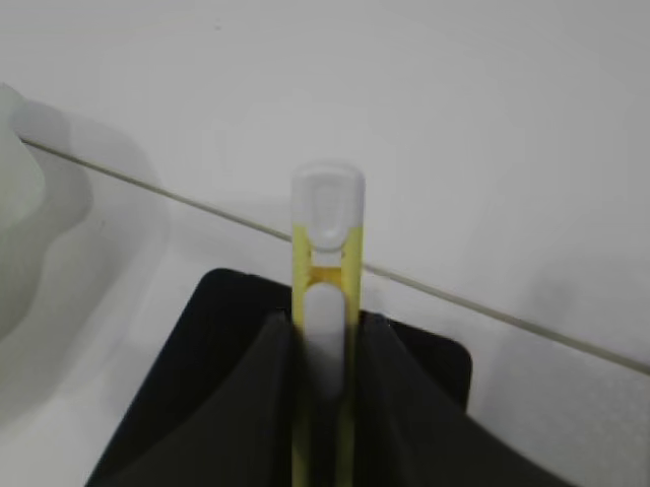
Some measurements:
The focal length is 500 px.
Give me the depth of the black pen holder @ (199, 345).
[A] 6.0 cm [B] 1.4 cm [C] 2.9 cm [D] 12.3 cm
[D]
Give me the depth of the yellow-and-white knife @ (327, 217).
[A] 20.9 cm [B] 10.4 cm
[B]
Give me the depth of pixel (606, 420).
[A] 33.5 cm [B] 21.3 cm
[B]
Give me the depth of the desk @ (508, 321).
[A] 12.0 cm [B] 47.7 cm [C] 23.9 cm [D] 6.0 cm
[C]
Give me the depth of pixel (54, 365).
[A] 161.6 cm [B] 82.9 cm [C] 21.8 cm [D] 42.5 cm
[C]
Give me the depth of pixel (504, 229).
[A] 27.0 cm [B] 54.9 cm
[A]
